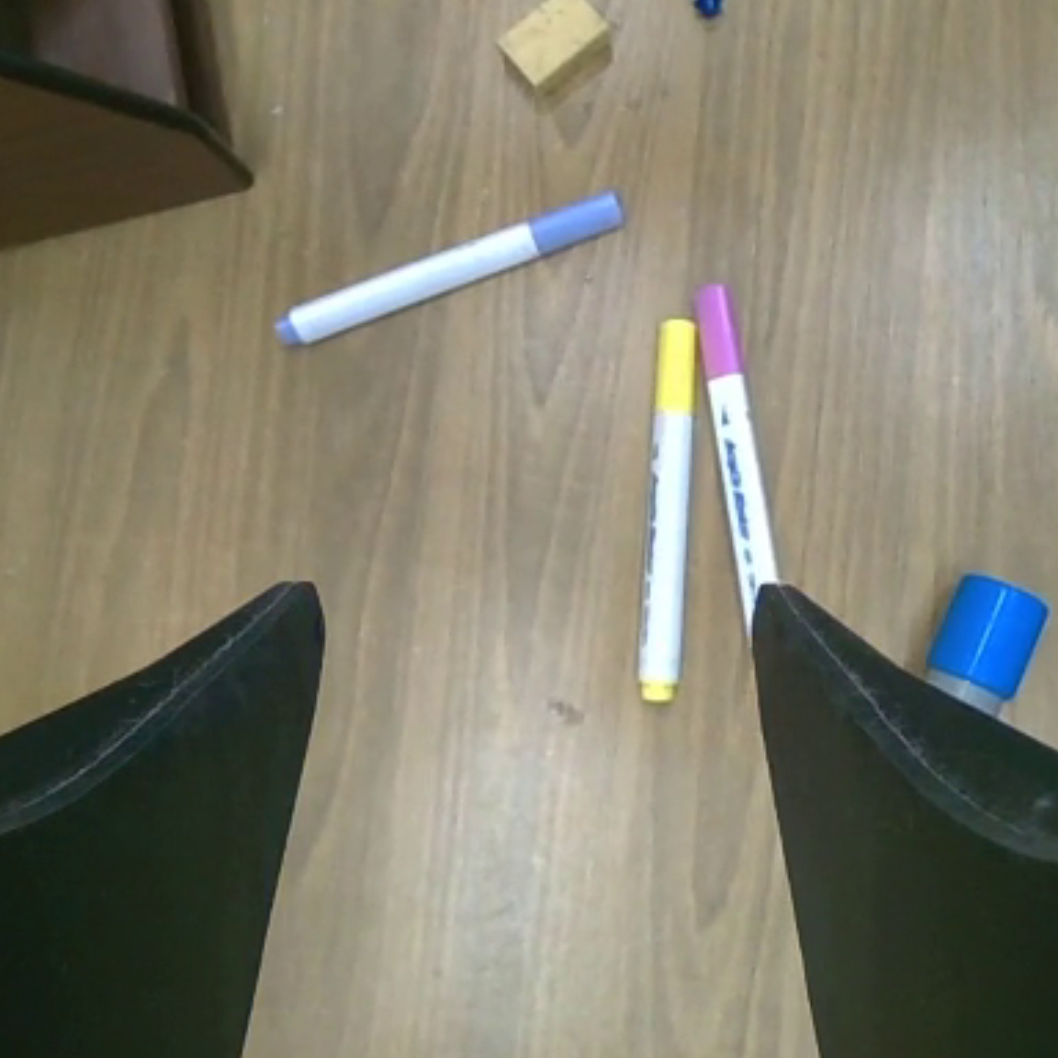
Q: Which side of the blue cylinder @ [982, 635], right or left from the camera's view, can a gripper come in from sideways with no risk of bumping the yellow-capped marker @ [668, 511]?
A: right
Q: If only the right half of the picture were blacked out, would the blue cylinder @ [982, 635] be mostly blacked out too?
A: yes
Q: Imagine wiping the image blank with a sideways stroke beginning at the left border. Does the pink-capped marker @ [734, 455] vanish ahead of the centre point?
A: no
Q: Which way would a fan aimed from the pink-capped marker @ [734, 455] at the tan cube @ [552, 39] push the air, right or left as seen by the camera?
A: left
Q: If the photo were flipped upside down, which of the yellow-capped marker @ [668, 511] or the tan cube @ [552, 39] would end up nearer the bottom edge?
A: the tan cube
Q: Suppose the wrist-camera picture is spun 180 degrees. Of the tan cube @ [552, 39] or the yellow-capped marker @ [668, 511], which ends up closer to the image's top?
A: the yellow-capped marker
